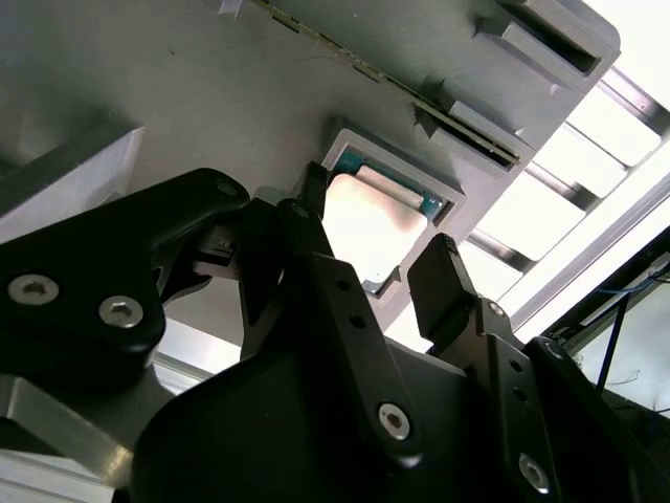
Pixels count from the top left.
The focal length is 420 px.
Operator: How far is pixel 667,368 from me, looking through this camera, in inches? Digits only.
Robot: 48.7
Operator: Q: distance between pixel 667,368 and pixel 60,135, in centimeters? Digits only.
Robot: 160.1
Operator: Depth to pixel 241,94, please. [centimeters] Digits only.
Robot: 15.6
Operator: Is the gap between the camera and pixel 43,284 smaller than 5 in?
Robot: Yep
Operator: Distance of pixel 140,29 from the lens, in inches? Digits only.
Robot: 5.7
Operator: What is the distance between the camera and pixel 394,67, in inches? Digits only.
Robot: 5.8
